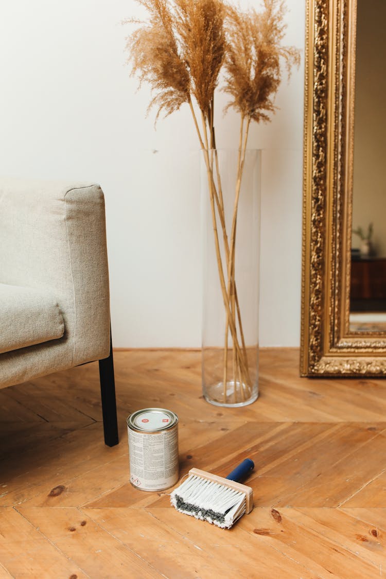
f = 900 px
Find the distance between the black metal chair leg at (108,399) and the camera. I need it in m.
1.938 m
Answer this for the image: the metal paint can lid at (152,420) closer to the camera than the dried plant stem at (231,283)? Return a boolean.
true
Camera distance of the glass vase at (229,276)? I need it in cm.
214.8 cm
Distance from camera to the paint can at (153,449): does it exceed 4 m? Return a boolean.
false
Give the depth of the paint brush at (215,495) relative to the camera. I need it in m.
1.693 m
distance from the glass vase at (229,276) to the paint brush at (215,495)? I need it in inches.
24.4 in
